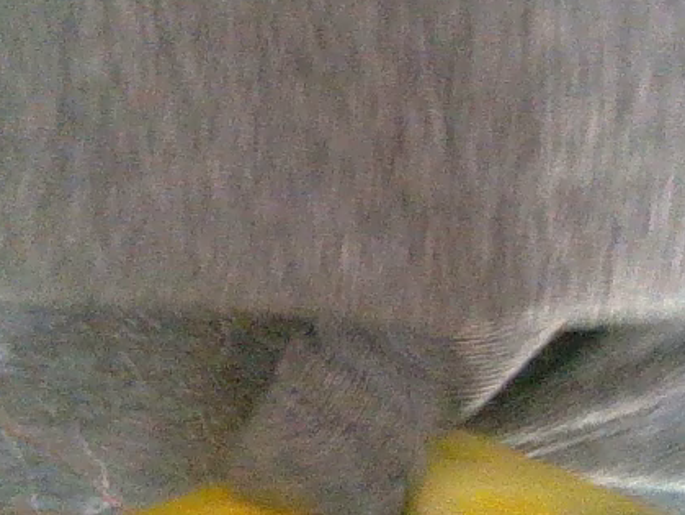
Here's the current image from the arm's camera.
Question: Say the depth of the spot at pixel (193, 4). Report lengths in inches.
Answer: 2.8 inches.

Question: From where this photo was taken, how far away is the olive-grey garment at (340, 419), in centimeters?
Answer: 8.6 centimeters.

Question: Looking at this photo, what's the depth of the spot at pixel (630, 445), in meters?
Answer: 0.102 meters.

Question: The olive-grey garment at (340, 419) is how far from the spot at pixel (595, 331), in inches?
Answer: 1.6 inches.

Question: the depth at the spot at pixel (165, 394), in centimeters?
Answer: 8.7 centimeters.

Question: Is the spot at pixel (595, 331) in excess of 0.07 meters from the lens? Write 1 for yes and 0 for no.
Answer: 1

